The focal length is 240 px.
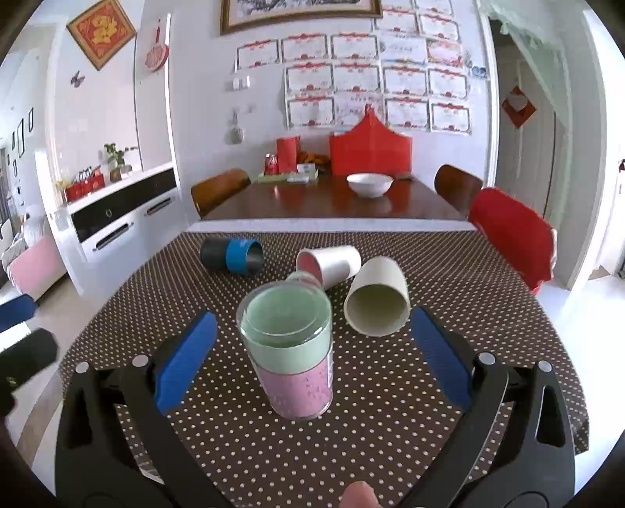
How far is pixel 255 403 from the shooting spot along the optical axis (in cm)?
21.8

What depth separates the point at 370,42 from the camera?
101.2 centimetres

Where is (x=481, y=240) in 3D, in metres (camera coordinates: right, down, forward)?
(0.427, -0.002, 0.509)

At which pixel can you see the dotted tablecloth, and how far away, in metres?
(397, 423), 0.184 metres

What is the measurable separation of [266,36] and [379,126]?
0.915m

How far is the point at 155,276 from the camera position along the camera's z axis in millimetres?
440

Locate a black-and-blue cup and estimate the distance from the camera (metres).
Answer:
[232,256], 0.412 metres

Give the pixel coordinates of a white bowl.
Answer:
(369, 183)

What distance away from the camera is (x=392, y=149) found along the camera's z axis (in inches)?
43.65

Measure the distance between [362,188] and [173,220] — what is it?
1357mm

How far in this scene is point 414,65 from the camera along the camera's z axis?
3.416 feet

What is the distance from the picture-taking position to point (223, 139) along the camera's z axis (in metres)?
1.387

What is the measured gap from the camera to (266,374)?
0.161 m

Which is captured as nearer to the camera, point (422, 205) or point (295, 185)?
point (422, 205)

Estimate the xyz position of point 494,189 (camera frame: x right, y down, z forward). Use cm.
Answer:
(63.1, -18.2, 65.7)

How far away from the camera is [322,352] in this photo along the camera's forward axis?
15.9 cm

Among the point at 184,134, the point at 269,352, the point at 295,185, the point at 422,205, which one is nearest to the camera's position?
the point at 269,352

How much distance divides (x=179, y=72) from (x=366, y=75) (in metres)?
1.264

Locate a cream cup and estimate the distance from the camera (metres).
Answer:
[377, 301], 0.328 metres

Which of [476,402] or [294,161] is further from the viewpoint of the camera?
[294,161]

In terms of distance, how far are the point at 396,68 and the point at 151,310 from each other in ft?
5.061
